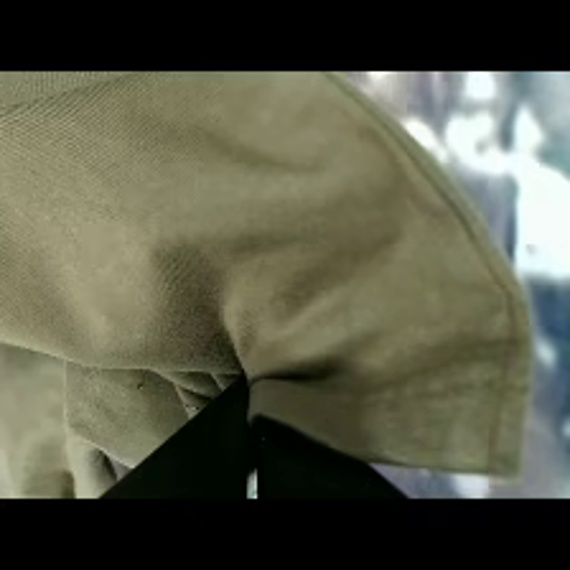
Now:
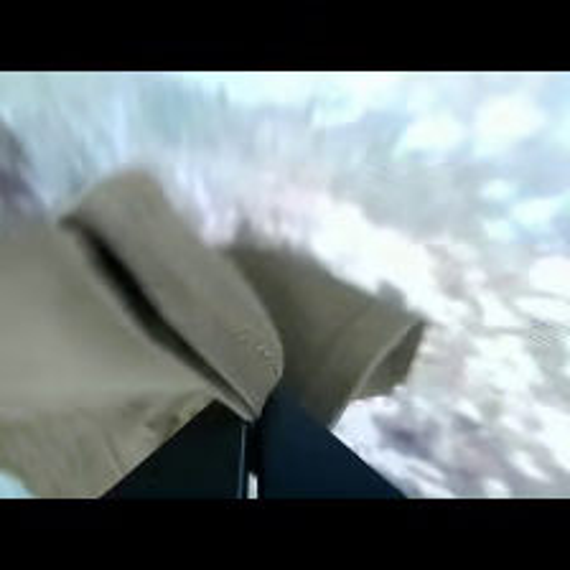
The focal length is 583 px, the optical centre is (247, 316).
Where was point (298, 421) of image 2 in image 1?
on the gripper
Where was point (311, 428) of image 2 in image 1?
on the gripper
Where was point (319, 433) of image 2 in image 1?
on the gripper
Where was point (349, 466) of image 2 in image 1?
on the gripper
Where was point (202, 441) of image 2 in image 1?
on the gripper
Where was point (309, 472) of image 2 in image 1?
on the gripper
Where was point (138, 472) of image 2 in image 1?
on the gripper
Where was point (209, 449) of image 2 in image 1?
on the gripper
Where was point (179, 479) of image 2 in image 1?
on the gripper
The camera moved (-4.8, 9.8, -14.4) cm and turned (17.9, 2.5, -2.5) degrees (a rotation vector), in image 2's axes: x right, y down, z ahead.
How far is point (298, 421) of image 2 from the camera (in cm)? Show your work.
Match in image 1: it moves with the camera, so can't triangulate
Estimated depth ≈ 15.8 cm
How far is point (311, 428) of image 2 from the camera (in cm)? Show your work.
Match in image 1: it moves with the camera, so can't triangulate
Estimated depth ≈ 15.3 cm
